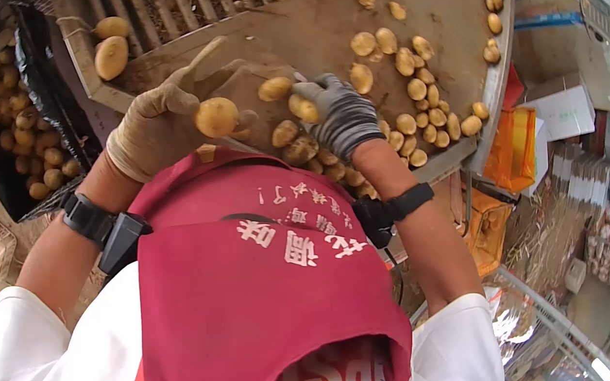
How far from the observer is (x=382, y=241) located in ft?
1.248

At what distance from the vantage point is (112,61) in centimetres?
28.9

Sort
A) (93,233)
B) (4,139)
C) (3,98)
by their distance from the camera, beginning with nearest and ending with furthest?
(93,233) → (3,98) → (4,139)

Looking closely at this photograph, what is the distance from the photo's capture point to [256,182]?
0.971 ft

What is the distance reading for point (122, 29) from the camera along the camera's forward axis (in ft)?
1.012

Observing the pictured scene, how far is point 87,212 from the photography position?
0.234m

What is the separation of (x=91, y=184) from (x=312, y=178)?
23.8 centimetres

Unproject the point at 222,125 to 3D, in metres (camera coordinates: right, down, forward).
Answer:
(-0.077, -0.062, 0.270)

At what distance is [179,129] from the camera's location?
11.06 inches

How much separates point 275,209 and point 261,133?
0.203 metres

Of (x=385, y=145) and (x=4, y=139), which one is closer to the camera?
(x=385, y=145)

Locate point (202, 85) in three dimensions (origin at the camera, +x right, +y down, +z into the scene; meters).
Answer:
(-0.105, -0.111, 0.287)

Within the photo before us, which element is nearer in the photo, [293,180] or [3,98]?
[293,180]

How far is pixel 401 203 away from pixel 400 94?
11.04 inches

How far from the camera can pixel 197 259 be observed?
0.559 feet

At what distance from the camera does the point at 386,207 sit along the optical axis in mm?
360

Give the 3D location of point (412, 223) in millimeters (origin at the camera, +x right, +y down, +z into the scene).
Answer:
(130, 39, 340)

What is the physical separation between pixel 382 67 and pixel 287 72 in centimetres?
18.3

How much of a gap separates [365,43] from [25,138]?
0.715 meters

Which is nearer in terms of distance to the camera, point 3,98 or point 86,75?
point 86,75

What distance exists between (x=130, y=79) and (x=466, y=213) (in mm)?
799

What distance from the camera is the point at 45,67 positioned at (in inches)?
13.39

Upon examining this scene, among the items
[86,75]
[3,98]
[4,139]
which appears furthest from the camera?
[4,139]
